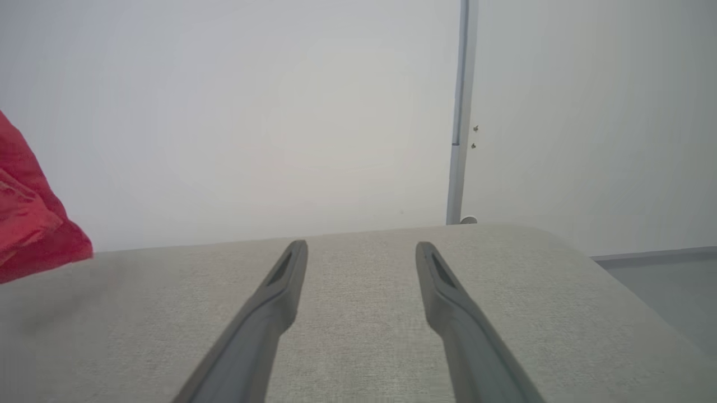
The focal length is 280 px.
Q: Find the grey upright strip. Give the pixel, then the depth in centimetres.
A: x=460, y=111, 60 cm
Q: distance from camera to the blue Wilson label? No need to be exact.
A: I don't see a blue Wilson label.
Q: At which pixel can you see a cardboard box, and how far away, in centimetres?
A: I can't tell, because I don't see any cardboard box.
